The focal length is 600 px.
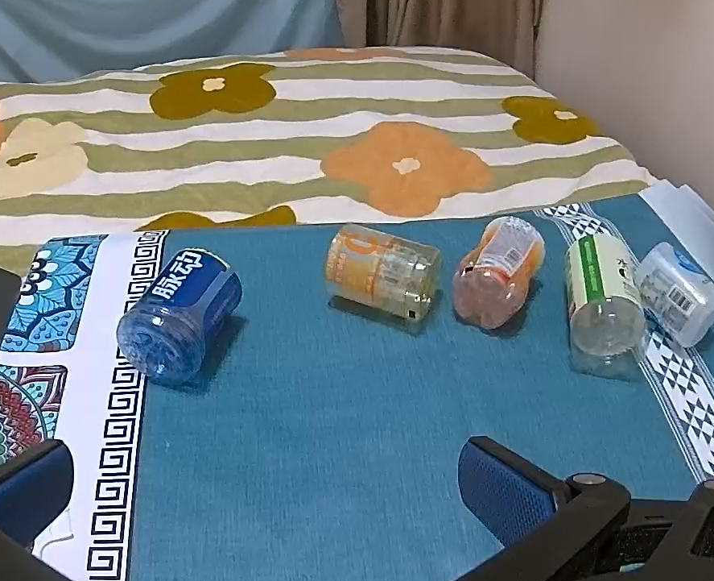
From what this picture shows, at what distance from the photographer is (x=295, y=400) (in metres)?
0.413

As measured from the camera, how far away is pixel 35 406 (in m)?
0.387

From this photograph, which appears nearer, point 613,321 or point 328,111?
point 613,321

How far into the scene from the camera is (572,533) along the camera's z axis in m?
0.080

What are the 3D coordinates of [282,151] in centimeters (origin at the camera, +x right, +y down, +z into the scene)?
(-12.7, -24.3, 102.4)

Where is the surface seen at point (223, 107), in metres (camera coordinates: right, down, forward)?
(-0.255, -0.361, 1.120)

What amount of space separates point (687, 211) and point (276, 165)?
0.655 m

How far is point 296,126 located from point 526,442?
2.710ft

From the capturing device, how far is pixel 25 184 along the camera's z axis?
3.052ft

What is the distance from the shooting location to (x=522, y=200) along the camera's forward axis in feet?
3.049

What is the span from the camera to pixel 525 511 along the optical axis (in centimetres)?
11.2

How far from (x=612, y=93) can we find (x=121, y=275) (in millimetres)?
1201

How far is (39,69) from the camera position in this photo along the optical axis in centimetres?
145.5

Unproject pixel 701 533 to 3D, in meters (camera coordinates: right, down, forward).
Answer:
(0.057, 0.038, 0.080)

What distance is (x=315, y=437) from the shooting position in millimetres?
391

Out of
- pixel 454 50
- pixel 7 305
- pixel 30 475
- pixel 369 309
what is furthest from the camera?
pixel 454 50

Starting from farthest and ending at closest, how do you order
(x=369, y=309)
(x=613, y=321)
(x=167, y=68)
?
1. (x=167, y=68)
2. (x=369, y=309)
3. (x=613, y=321)

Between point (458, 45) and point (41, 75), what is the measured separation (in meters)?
1.194

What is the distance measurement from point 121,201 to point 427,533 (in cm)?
76.2

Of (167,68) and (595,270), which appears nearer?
(595,270)

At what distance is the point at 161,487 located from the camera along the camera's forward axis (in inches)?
13.85

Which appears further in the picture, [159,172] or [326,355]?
[159,172]

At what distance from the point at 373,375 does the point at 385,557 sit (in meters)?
0.142
